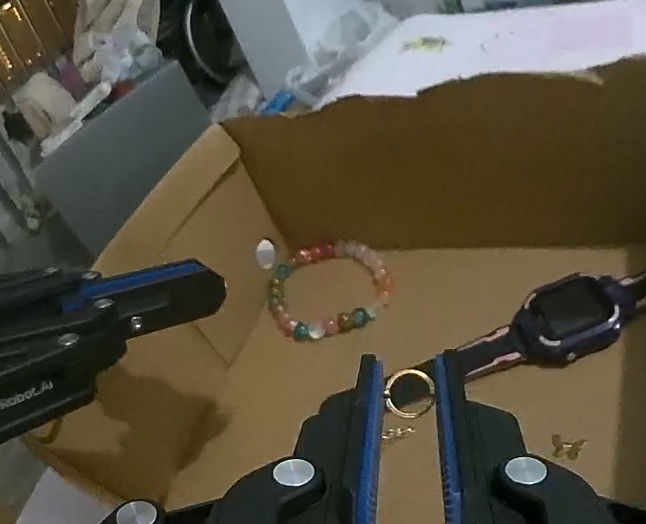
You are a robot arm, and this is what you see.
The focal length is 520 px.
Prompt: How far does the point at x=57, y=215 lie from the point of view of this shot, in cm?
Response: 210.8 cm

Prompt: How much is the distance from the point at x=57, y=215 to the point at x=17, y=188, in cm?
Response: 33.9 cm

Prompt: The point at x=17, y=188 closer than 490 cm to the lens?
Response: yes

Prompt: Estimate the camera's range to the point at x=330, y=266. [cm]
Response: 34.7 cm

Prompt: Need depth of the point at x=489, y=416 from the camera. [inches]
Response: 3.6 in

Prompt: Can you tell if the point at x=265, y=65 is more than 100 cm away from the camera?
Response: yes

